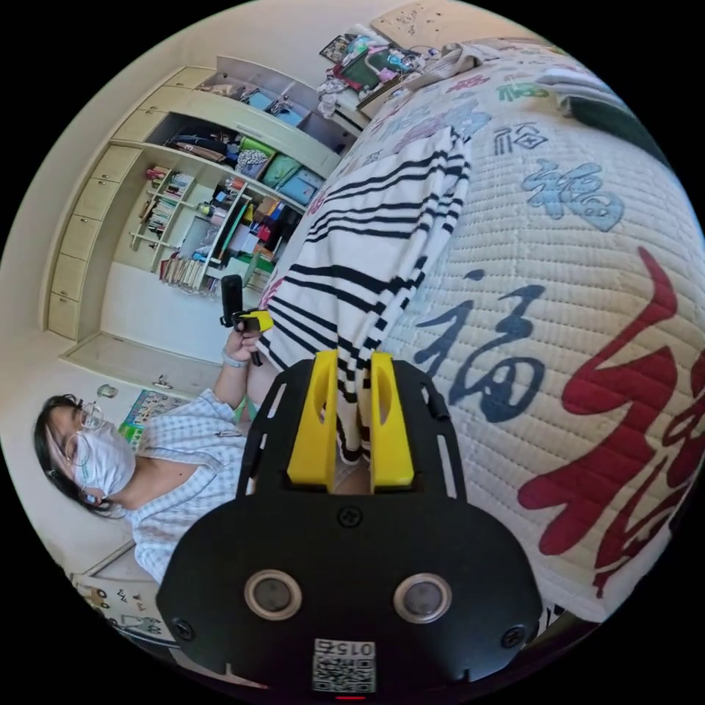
Q: depth of the surface at (276,206)
No need to be exact.
A: approx. 174 cm
Q: What distance is the surface at (518,282) from the camera at? No need to be exact.
A: approx. 11 cm
Q: Depth estimate for the surface at (431,275), please. No need to be exact.
A: approx. 18 cm
Q: Along the viewing direction, how far away is the surface at (196,388)? No need to be exact.
A: approx. 175 cm
Q: Can you tell how far the surface at (274,250) is from the camera? No need to be exact.
A: approx. 227 cm
